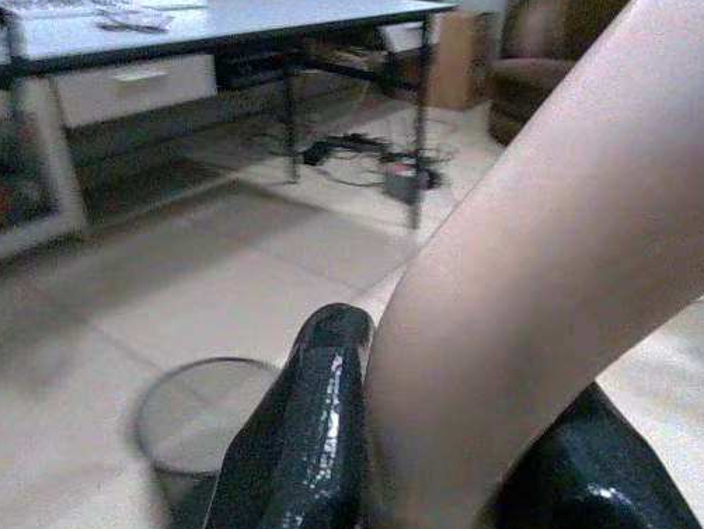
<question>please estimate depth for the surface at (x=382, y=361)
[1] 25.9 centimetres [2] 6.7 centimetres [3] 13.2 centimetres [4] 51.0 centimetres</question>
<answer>2</answer>
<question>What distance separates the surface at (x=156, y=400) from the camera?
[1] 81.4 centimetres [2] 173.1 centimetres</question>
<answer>1</answer>
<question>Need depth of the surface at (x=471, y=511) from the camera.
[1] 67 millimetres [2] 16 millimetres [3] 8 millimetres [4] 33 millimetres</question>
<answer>1</answer>
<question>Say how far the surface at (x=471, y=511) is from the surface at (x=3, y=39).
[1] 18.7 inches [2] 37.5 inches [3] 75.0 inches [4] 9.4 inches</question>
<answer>2</answer>
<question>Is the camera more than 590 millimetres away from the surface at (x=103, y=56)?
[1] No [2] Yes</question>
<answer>2</answer>
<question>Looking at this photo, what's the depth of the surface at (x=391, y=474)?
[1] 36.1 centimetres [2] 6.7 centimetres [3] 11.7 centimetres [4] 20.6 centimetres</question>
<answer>2</answer>
